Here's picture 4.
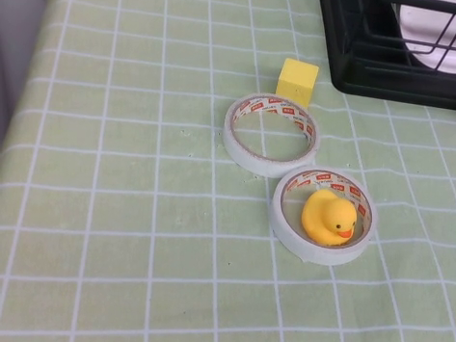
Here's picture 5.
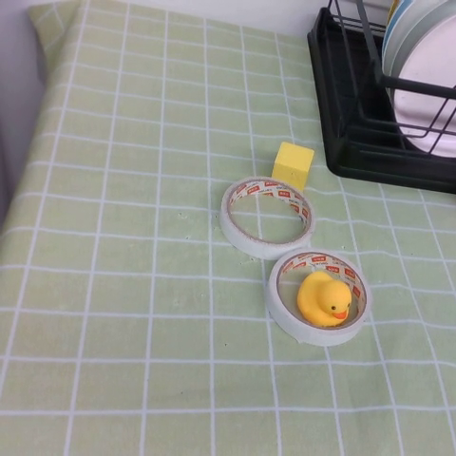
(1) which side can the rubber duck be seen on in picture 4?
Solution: right
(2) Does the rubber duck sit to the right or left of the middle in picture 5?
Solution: right
